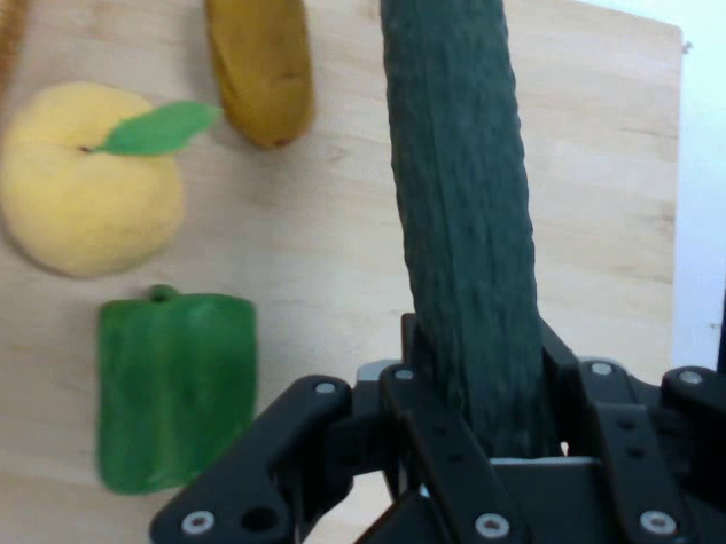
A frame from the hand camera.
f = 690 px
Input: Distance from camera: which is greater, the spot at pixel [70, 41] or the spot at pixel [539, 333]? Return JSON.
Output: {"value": "spot at pixel [70, 41]"}
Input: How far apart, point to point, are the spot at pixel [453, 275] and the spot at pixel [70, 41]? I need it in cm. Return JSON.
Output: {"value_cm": 29.0}
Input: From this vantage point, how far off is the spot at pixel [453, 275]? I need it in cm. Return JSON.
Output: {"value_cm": 15.6}
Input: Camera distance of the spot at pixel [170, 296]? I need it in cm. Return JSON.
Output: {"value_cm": 29.1}
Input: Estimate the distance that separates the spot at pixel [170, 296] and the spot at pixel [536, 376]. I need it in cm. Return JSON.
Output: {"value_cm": 18.1}
